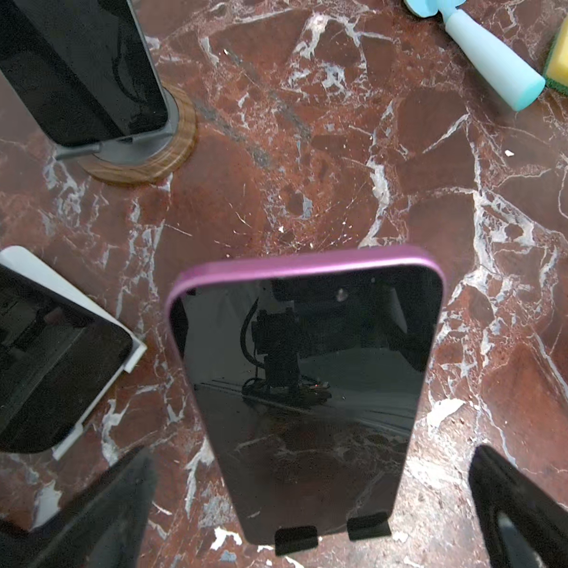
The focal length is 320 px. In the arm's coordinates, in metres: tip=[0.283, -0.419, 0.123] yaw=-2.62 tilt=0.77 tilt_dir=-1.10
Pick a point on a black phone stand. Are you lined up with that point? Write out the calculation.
Black phone stand: pixel (297, 538)
Where the gripper would land, going straight down: (308, 455)
Error right in the picture ≈ -0.002 m
Error up in the picture ≈ -0.044 m
Picture right, in the arm's axes = (cos(yaw), sin(yaw)) = (cos(-2.62), sin(-2.62)) = (-0.867, -0.498)
Picture up, in the arm's axes = (-sin(yaw), cos(yaw)) = (0.498, -0.867)
Move = error right * picture right + error up * picture up = -0.002 * (-0.867, -0.498) + (-0.044) * (0.498, -0.867) = (-0.020, 0.039) m
New position = tip + move = (0.283, -0.419) + (-0.020, 0.039) = (0.263, -0.380) m
Length of the move = sqrt((-0.020)^2 + 0.039^2) = 0.044 m
Lined up (within 0.02 m)? 0.044 >= 0.02, so no
